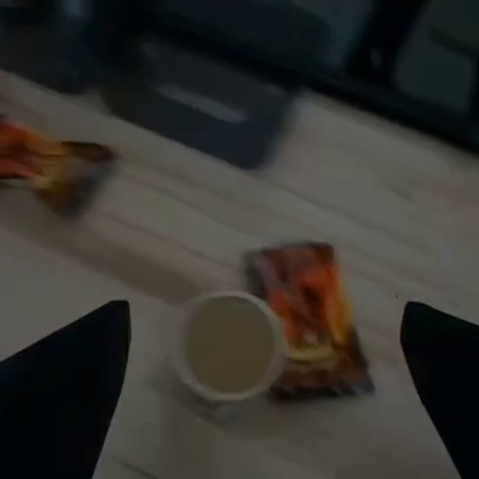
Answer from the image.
Prompt: How far across, left or right, is the orange packet seen at (x=314, y=319) from the jaws? I need it in cm. Round it. Tell me briefly.
Response: About 5 cm right.

Prompt: Move the jaws to point at the tan lid seen at (x=228, y=345): how far each way? I need it in cm. Round it. Tell me briefly.
Response: Just 1 cm left and 7 cm down.

Prompt: Is the orange packet seen at (x=314, y=319) higher or lower than the gripper's aim point in the wrist camera, and by what distance? I need it in cm. Round it. Tell me briefly.
Response: Should be 12 cm down.

